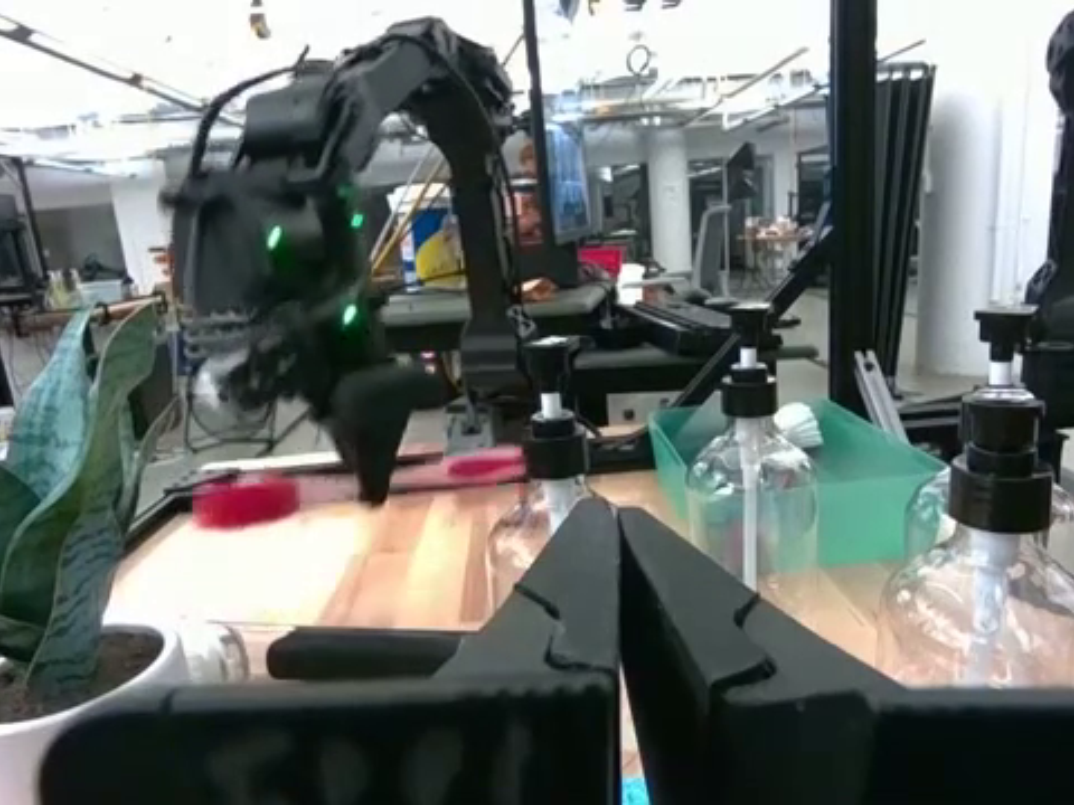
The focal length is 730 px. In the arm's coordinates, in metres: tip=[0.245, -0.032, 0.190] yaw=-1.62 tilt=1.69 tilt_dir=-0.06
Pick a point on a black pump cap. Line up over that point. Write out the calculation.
Black pump cap: pixel (1005, 320)
Spot straight below the gripper: below the picture
Offset right in the picture ~ 0.186 m
Offset up in the picture ~ 0.212 m
Picture right, in the arm's axes = (cos(yaw), sin(yaw)) = (cos(-1.62), sin(-1.62)) = (-0.049, -0.999)
Picture up, in the arm's axes = (-sin(yaw), cos(yaw)) = (0.999, -0.049)
Move = offset right * picture right + offset up * picture up = 0.186 * (-0.049, -0.999) + 0.212 * (0.999, -0.049) = (0.203, -0.196) m
Goal = tip + move = (0.245, -0.032) + (0.203, -0.196) = (0.448, -0.228) m
Distance to move = sqrt(0.203**2 + (-0.196)**2) = 0.282 m
Lined up to begin with (within 0.02 m)? 0.282 >= 0.02, so no
